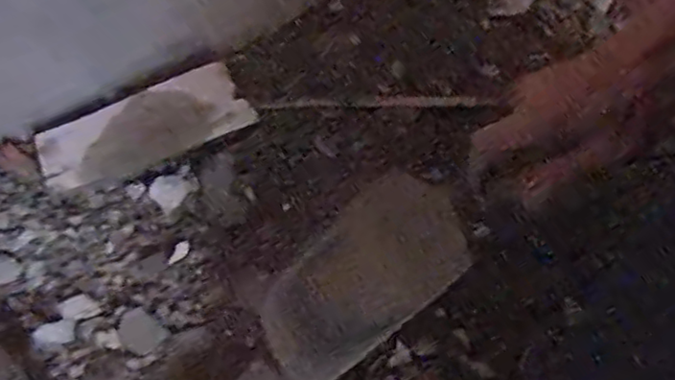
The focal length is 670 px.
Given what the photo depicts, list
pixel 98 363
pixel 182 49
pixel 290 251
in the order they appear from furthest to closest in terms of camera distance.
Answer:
pixel 182 49
pixel 290 251
pixel 98 363

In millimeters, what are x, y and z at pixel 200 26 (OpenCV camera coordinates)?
(-132, -158, 643)

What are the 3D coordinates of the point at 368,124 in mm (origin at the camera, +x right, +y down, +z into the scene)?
(27, -57, 580)

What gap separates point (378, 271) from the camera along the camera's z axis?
1.695 feet

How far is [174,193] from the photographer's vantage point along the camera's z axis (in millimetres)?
558

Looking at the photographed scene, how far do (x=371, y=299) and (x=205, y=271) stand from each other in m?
0.13

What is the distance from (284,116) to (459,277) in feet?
0.67

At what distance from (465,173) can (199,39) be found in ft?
0.96

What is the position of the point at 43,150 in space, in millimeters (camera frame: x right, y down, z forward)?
(-243, -33, 549)

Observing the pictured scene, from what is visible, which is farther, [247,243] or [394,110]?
[394,110]

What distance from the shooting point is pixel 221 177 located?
56.2 cm

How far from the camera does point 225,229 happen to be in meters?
0.55

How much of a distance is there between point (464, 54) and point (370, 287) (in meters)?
0.26

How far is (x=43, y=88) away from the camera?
23.22 inches

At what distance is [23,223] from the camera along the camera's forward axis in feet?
1.78

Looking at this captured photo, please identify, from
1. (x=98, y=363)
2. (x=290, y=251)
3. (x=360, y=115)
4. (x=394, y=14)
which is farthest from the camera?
(x=394, y=14)

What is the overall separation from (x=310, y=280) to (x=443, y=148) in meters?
0.17

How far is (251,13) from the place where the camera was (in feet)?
2.16

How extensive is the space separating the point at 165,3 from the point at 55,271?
25.6cm

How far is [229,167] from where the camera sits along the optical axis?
0.56 meters

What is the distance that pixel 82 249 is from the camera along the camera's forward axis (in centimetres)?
53.8

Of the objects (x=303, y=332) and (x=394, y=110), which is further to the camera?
(x=394, y=110)

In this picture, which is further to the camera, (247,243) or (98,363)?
(247,243)
